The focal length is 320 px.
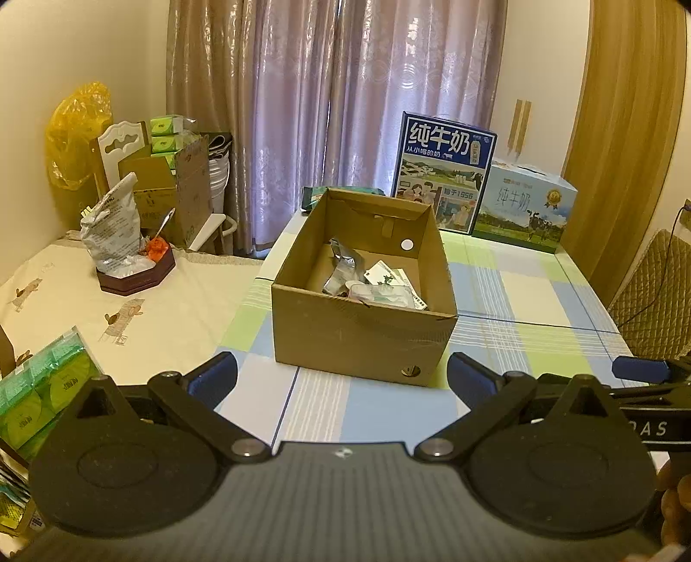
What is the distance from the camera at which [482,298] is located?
59.5 cm

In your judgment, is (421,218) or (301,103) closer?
(421,218)

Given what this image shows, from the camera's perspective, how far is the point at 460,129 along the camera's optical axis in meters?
0.66

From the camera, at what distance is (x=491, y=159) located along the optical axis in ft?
2.25

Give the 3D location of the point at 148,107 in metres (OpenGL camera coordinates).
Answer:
(-1.187, 1.003, -1.484)

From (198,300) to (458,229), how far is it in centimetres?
78.5

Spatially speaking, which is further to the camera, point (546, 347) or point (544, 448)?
point (546, 347)

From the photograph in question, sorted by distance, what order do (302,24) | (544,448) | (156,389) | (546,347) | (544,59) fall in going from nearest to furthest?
(544,448)
(156,389)
(546,347)
(544,59)
(302,24)

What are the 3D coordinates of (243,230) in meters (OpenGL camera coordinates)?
(-0.631, 0.271, -1.926)

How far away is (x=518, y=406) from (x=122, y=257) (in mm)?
1198

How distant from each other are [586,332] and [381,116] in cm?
140.3

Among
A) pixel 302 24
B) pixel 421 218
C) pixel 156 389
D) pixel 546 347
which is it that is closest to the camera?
pixel 156 389

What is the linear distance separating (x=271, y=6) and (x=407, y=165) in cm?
132.2

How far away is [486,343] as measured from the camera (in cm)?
49.5

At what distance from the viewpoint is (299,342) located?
38.9cm

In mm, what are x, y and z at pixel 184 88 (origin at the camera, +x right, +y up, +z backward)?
(-959, 1108, -1512)

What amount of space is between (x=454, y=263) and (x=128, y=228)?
1079 millimetres

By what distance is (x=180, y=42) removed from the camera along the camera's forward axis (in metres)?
1.34

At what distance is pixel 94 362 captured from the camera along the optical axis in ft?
1.38

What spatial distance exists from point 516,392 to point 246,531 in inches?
3.01

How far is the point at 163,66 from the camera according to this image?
1.42 metres

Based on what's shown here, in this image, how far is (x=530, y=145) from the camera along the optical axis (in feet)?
3.30

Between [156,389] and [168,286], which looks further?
[168,286]
